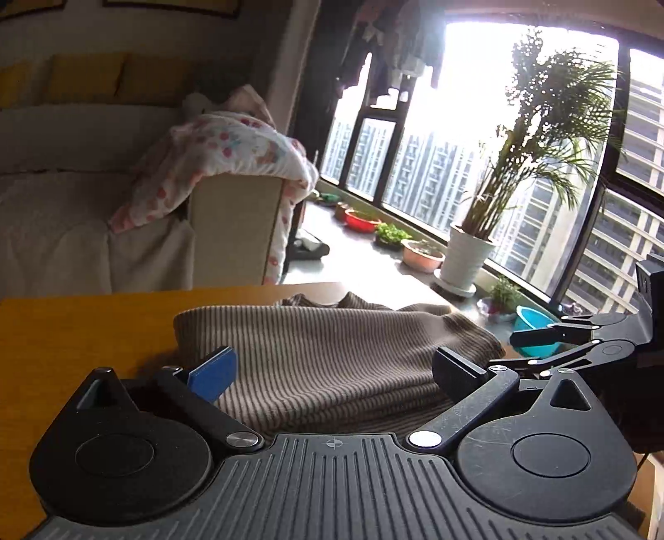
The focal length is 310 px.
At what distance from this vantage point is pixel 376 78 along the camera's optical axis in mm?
2428

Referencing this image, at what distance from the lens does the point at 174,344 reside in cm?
23.4

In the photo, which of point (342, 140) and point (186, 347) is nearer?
point (186, 347)

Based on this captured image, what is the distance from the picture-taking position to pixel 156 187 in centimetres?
58.1

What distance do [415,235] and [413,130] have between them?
1010 millimetres

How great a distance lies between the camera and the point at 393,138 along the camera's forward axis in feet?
9.332

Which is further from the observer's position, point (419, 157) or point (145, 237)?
point (419, 157)

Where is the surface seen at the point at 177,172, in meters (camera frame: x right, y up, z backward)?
(-0.330, 0.218, -0.579)

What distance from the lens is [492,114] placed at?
73.54 inches

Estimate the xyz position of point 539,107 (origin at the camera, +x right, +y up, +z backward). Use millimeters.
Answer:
(1297, 1056, -1428)

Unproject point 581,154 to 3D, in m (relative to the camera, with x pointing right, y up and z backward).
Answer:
(1.548, 0.754, -1.367)

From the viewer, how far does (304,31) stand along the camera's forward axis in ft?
2.754

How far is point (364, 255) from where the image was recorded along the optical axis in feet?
7.525

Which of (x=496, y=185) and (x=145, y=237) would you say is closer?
(x=145, y=237)

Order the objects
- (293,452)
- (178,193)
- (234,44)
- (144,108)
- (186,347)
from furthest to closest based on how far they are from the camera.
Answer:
(234,44) > (144,108) > (178,193) > (186,347) > (293,452)

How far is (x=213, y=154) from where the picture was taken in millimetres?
589

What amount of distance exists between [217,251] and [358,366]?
612 millimetres

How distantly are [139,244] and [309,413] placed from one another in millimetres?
633

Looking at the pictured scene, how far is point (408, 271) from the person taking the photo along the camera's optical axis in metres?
2.182

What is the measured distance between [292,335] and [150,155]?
0.690 meters

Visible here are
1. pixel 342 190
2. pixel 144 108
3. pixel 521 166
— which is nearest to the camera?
pixel 144 108

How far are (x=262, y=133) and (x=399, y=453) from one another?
2.467ft

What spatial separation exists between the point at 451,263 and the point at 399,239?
0.665 m
